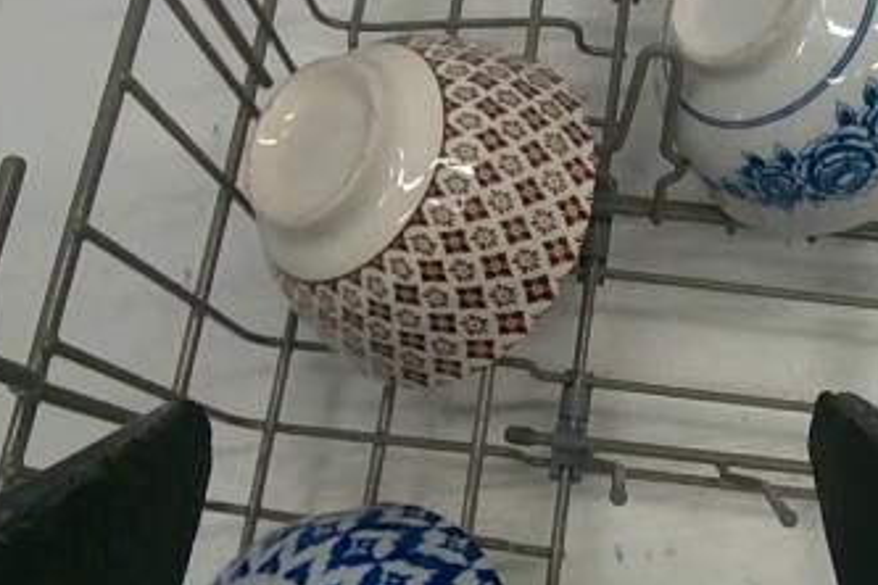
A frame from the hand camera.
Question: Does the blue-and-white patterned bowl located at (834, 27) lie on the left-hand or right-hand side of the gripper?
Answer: right

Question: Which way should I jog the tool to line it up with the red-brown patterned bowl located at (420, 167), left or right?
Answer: left

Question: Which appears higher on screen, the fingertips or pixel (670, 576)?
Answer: the fingertips

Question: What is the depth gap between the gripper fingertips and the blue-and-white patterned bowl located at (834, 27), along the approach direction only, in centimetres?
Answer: 15 centimetres

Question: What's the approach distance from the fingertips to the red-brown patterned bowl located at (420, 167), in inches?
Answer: 5 inches

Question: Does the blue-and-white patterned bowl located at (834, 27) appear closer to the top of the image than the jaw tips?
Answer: yes

